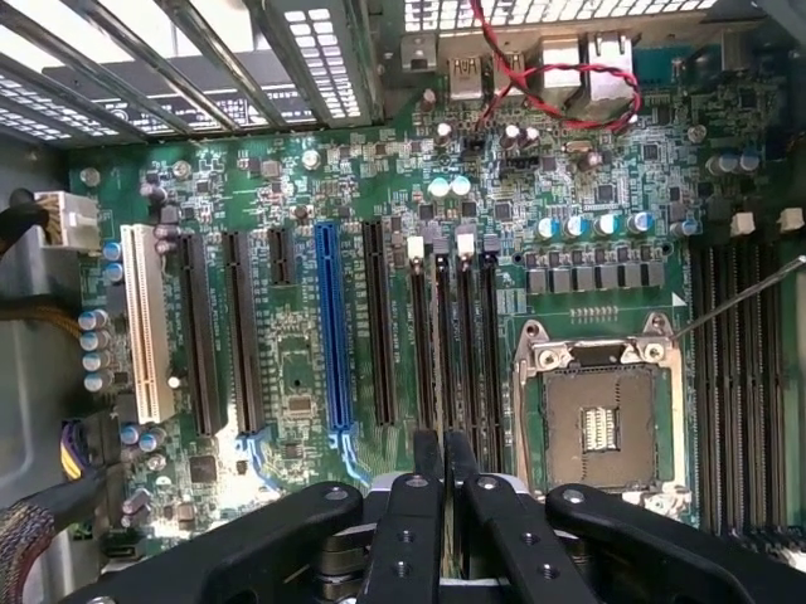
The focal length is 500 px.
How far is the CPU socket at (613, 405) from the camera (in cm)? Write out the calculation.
Actual size ≈ 7.7 cm
Opposite edges: (513, 411), (682, 401)
Apparent size = √((682 - 513)² + (411 - 401)²) = 169 px
Depth = focal length · actual size / apparent size = 500 · 7.7 / 169 = 22.8 cm
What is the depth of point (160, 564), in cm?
7.7
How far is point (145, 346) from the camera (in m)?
0.213
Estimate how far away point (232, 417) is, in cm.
22.8
